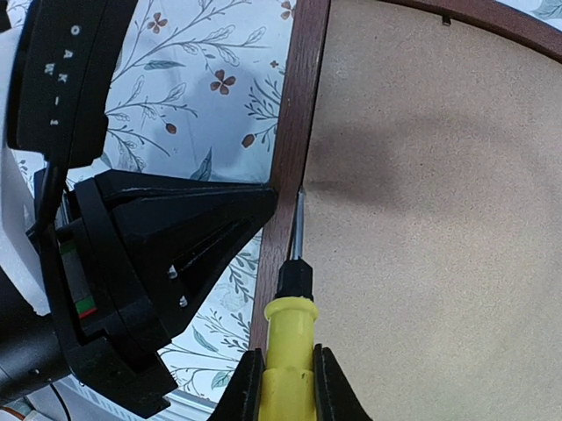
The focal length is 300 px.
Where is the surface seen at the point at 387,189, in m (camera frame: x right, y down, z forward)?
(0.053, -0.010, 0.144)

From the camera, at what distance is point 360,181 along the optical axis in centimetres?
14.6

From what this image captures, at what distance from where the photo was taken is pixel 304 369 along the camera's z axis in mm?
81

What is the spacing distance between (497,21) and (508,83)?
33 mm

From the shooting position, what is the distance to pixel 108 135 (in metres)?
0.177

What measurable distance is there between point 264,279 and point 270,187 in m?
0.056

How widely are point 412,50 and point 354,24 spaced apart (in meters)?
0.031

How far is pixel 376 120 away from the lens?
0.135 m

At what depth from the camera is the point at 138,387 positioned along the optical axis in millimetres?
71

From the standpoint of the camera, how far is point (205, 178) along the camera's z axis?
0.171 metres

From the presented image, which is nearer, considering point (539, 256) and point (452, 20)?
point (452, 20)

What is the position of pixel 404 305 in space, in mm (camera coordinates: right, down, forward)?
(72, 57, 160)

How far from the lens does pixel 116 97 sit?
16.8 cm

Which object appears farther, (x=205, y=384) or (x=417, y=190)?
(x=205, y=384)

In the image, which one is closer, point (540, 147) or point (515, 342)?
point (540, 147)

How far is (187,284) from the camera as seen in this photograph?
127 millimetres

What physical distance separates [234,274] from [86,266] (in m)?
0.120
